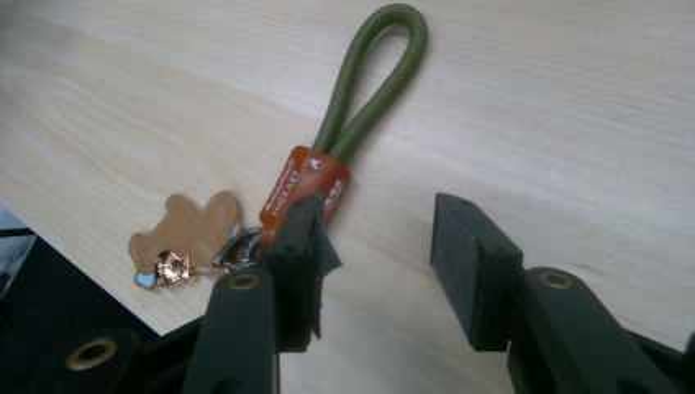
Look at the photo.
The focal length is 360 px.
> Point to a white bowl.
no white bowl visible
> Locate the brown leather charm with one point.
(192, 225)
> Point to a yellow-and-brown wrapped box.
not in this picture
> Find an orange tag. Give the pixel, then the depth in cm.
(299, 184), 12.8 cm
